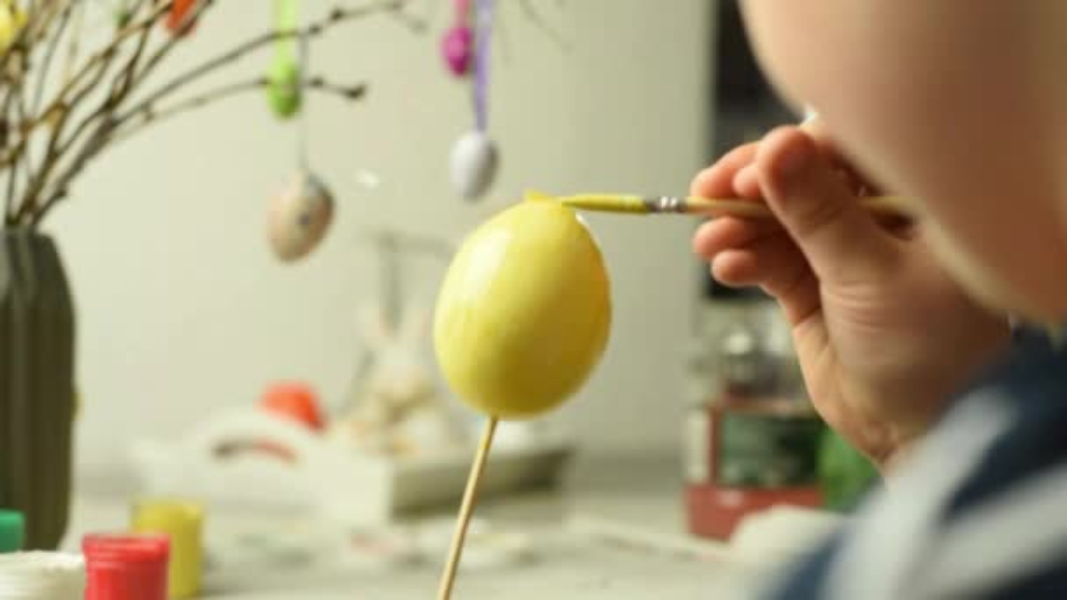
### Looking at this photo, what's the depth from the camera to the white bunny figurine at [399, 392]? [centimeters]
That's 116.6 cm.

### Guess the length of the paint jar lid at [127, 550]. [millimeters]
close to 29 mm

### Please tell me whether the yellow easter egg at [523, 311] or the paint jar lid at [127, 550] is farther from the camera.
Looks like the paint jar lid.

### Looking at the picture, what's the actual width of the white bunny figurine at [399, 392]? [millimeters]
46 mm or so.

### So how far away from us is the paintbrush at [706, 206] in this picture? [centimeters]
62.2 cm.

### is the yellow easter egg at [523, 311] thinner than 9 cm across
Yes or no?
Yes

